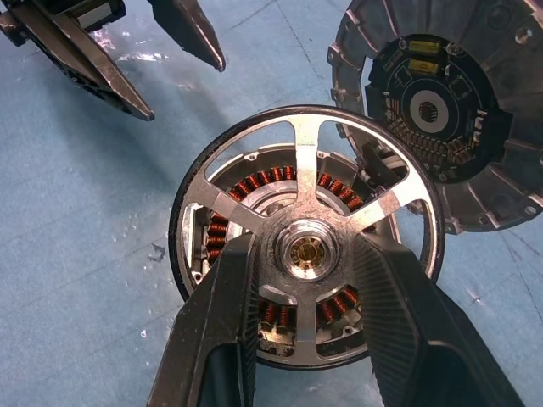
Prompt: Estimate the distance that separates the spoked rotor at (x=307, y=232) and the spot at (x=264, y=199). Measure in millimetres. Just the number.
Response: 47

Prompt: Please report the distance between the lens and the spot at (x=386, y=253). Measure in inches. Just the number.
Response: 3.1

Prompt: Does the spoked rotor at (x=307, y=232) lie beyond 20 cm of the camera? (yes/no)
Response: no

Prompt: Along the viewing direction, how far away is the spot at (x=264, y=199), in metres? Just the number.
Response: 0.139

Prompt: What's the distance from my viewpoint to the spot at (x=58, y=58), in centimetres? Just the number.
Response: 14.3

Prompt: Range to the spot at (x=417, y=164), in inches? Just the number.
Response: 4.1

